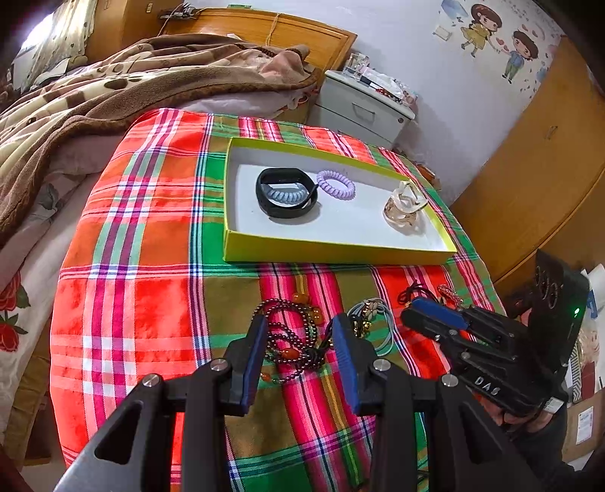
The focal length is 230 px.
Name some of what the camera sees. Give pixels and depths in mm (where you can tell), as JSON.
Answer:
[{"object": "brown blanket", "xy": [114, 87]}, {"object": "yellow-green tray", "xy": [333, 258], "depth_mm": 200}, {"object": "wooden wardrobe", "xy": [548, 151]}, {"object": "grey nightstand", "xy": [363, 106], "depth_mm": 764}, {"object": "dark bead necklace", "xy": [287, 341]}]

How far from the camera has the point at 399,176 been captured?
1.066 ft

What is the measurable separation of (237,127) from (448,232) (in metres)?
0.389

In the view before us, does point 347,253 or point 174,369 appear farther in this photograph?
point 347,253

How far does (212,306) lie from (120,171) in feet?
0.622

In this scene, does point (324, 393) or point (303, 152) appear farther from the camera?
point (303, 152)

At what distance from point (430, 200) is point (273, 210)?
0.341 meters

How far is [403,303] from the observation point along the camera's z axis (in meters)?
0.215

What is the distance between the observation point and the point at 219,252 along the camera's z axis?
17.7cm

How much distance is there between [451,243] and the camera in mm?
261

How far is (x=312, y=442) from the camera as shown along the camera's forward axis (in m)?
0.118

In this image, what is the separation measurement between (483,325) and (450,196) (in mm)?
1473

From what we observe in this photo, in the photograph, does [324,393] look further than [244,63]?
No

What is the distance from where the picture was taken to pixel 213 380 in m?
0.067

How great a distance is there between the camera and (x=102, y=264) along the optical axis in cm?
13.0

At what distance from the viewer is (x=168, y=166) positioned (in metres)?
0.213

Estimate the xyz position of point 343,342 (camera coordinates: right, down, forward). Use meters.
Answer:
(0.019, 0.036, 0.095)

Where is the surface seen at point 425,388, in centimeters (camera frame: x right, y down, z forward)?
(4.6, 4.7, 6.6)
